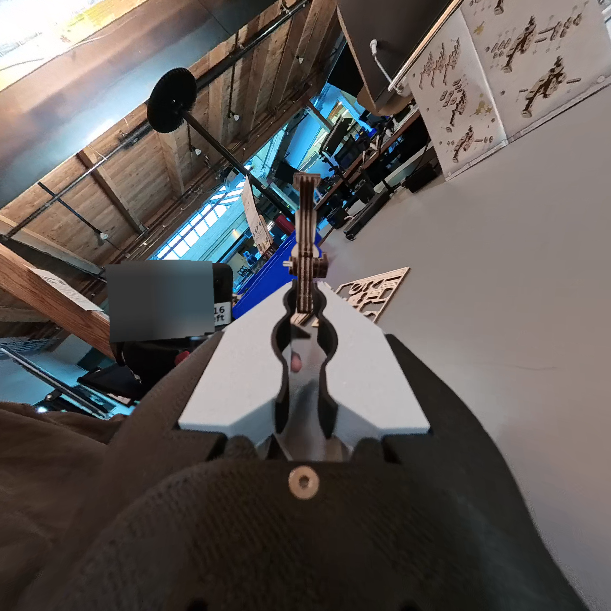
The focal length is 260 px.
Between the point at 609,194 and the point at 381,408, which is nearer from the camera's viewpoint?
the point at 381,408

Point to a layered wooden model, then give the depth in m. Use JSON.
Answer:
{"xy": [305, 244], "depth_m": 0.151}

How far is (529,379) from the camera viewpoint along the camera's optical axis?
12.4 cm

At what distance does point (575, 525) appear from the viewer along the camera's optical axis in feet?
0.28

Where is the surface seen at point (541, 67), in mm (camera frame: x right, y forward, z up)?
(240, 261, 242)

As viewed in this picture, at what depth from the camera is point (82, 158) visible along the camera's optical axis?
3.23 metres

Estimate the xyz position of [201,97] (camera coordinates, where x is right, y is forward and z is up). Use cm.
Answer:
(-181.1, 445.5, 360.9)

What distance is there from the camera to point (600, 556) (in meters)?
0.08

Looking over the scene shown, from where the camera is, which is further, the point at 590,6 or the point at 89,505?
the point at 590,6

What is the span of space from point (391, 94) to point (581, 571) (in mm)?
549

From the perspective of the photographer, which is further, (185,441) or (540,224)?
(540,224)

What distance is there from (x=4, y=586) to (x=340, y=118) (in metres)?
2.55

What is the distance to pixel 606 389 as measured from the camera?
0.10 meters

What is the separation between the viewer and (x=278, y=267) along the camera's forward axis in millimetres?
645

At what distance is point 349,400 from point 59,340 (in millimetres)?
6912

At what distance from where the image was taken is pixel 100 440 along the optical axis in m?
0.34

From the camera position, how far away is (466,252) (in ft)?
0.76

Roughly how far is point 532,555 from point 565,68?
1.314ft
